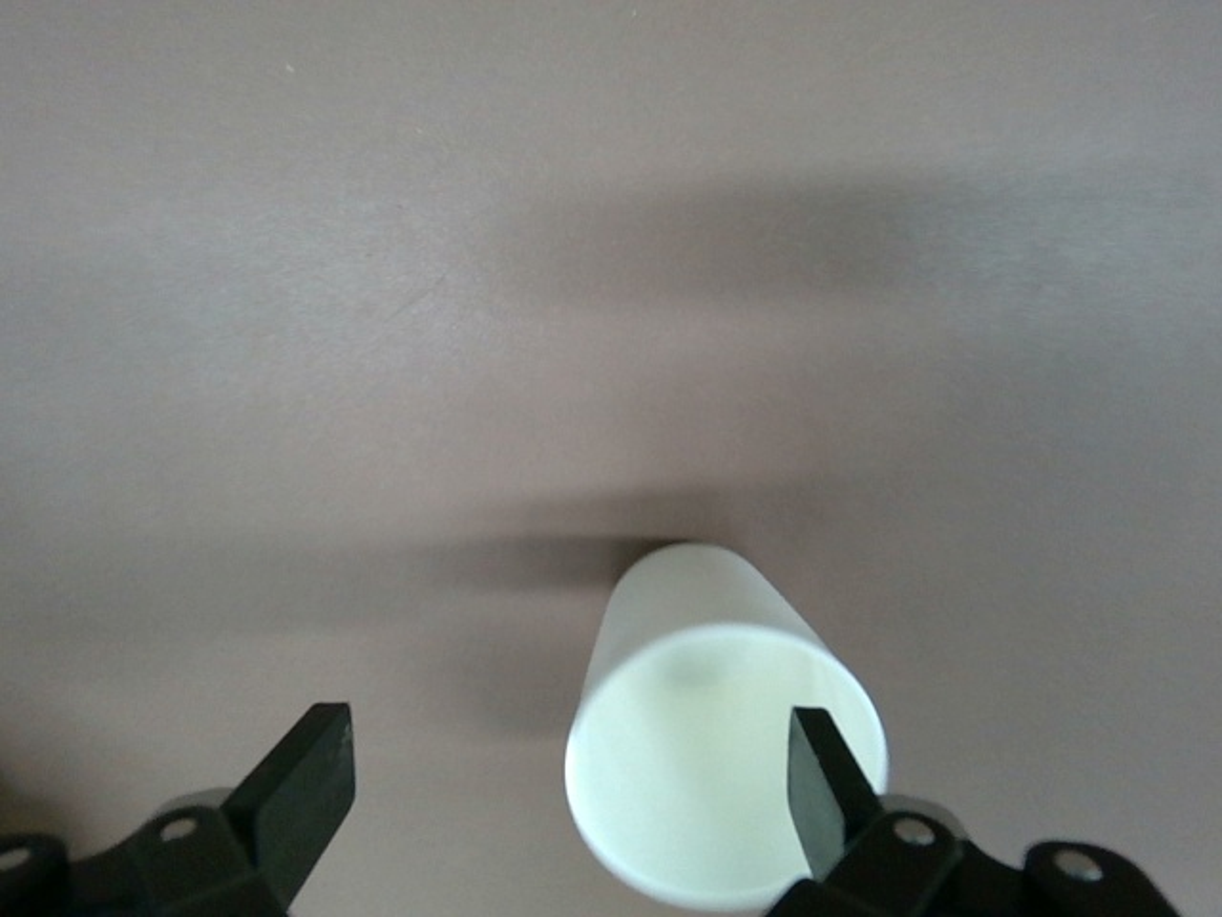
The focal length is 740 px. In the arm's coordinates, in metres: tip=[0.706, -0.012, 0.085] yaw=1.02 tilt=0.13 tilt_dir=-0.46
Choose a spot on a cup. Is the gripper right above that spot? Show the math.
Cup: pixel (697, 812)
Spot straight below the gripper: (571, 735)
Error right in the picture ≈ 0.031 m
Error up in the picture ≈ -0.031 m
Picture right, in the arm's axes = (cos(yaw), sin(yaw)) = (cos(1.02), sin(1.02)) = (0.523, 0.852)
Picture up, in the arm's axes = (-sin(yaw), cos(yaw)) = (-0.852, 0.523)
Move = error right × picture right + error up × picture up = 0.031 × (0.523, 0.852) + (-0.031) × (-0.852, 0.523) = (0.043, 0.010) m
Target = tip + move = (0.706, -0.012) + (0.043, 0.010) = (0.749, -0.002) m
Length of the move = √(0.043² + 0.010²) = 0.044 m
Lined up (within 0.02 m)? 0.044 ≥ 0.02, so no
